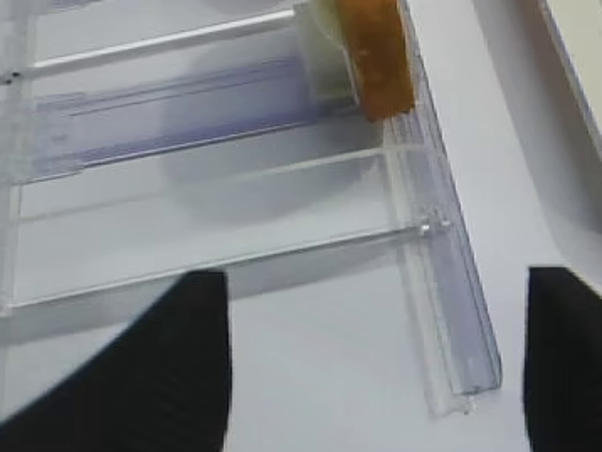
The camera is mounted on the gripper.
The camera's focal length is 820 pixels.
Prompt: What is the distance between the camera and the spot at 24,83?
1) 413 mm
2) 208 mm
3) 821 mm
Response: 1

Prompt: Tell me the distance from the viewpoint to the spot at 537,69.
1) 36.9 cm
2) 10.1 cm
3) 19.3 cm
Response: 1

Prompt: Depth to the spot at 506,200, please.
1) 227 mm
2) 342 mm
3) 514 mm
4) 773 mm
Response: 2

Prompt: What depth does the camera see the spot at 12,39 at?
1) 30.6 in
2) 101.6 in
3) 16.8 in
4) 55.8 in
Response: 3

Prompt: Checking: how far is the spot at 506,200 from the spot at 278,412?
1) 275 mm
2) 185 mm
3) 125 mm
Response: 3

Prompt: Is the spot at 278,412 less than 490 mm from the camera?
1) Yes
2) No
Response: 1

